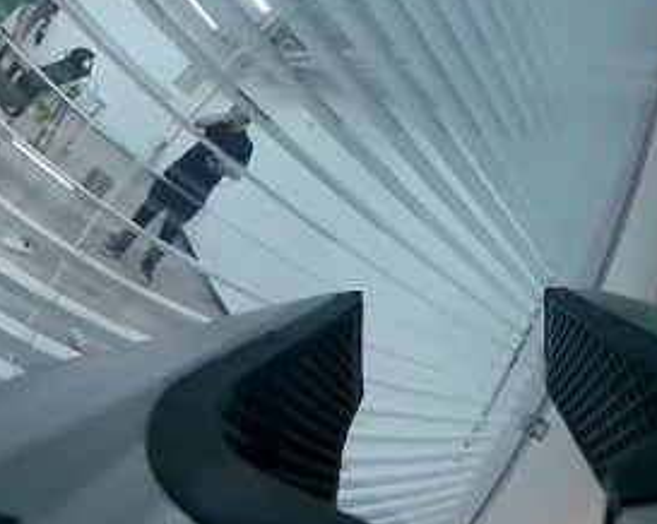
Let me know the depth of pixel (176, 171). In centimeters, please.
15.1
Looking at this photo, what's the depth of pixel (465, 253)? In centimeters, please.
27.2
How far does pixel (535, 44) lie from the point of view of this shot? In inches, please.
8.5
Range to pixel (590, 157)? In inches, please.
13.4
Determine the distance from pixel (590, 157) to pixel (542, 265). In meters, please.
0.146
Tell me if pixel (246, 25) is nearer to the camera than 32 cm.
Yes.
